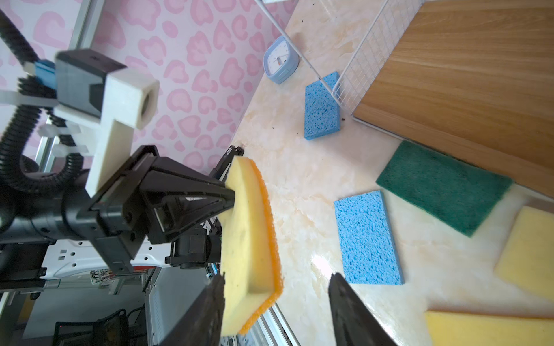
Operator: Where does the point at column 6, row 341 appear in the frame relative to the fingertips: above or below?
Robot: below
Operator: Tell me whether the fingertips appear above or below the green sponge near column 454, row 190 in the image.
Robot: below
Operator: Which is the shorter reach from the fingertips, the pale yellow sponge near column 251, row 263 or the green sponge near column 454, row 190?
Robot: the pale yellow sponge
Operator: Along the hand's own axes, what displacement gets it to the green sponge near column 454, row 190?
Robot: 8.3 inches right, 1.2 inches down and 5.3 inches forward
